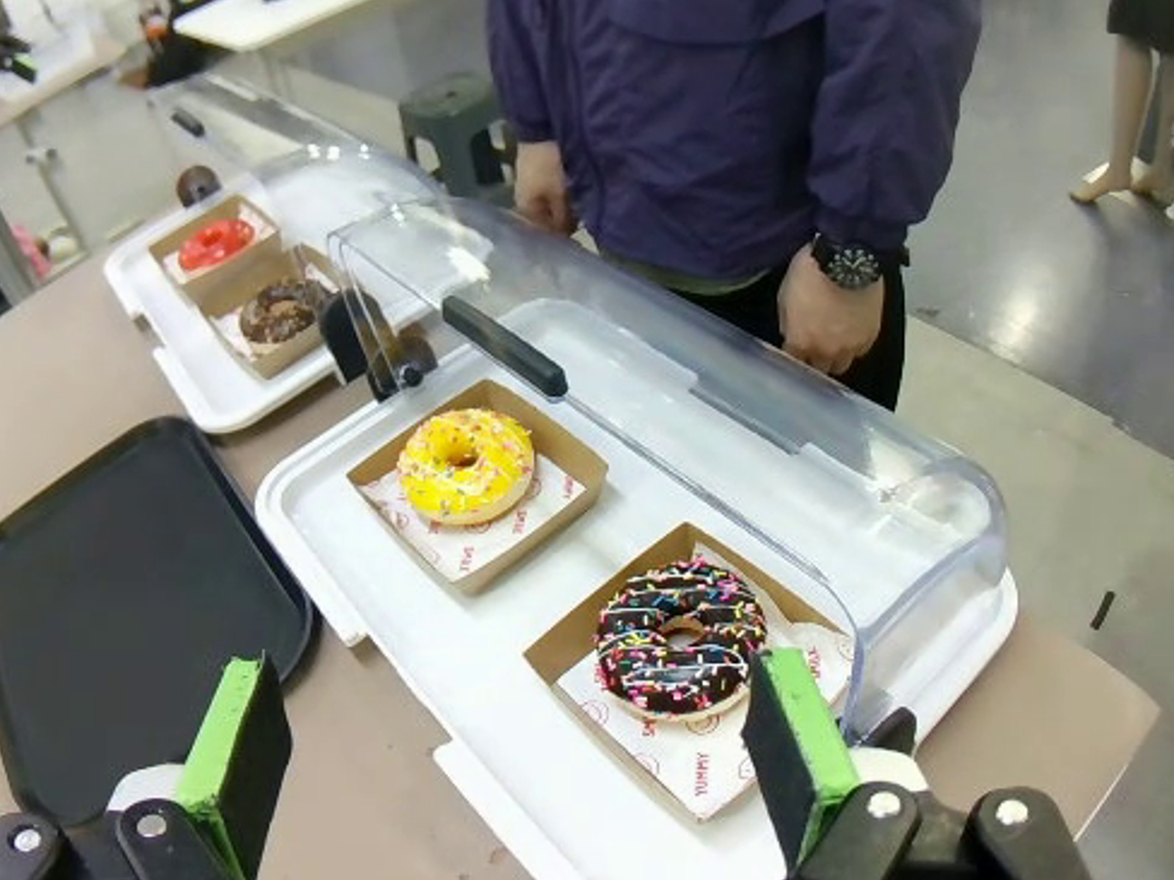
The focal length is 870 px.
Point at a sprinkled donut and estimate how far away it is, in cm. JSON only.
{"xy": [696, 597], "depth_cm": 46.7}
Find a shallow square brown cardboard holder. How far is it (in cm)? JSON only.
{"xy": [552, 438], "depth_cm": 60.9}
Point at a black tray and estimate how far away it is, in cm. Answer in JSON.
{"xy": [119, 590], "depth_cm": 60.6}
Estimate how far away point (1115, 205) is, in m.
2.082
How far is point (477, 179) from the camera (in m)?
2.635
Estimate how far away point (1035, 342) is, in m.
1.761
